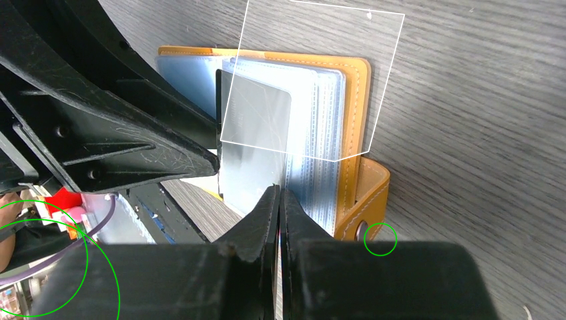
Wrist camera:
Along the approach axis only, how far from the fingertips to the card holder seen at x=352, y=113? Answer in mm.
10
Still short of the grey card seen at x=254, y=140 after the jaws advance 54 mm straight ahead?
No
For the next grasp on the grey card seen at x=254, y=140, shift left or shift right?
left
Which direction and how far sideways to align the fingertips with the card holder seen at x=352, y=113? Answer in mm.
right: 31
